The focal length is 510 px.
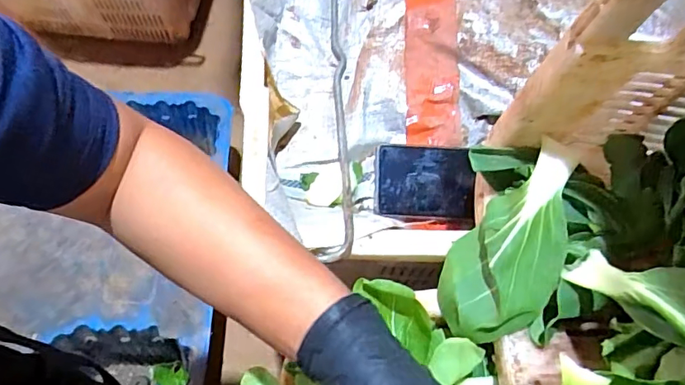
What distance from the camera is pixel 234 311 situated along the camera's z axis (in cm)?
28.7

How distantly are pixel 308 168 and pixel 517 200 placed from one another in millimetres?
223

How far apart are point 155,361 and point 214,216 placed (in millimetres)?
676

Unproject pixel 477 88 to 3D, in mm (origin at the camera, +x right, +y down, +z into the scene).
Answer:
(153, -117, 579)

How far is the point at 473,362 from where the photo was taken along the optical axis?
40.8cm

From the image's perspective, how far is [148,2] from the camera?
3.564 ft

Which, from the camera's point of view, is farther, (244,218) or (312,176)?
(312,176)

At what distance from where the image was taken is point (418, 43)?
586 mm

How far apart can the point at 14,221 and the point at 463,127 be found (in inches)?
31.25

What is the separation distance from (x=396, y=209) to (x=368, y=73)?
0.16 m

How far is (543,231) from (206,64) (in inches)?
40.12

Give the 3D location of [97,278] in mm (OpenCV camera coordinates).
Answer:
(-404, 141, 844)

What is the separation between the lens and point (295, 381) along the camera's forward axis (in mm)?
384

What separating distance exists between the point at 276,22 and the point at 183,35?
68.4 cm

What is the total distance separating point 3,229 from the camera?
2.913 feet

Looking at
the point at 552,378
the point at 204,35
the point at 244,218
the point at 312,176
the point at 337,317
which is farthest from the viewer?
the point at 204,35

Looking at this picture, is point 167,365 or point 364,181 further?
point 167,365

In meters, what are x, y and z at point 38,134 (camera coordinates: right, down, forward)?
(-0.141, -0.027, 0.237)

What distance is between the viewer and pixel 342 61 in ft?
1.96

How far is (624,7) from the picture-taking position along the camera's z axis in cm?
30.1

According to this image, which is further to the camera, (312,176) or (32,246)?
(32,246)

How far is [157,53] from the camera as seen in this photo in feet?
3.96

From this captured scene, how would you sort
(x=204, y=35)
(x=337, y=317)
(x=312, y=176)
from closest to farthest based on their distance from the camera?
(x=337, y=317) → (x=312, y=176) → (x=204, y=35)
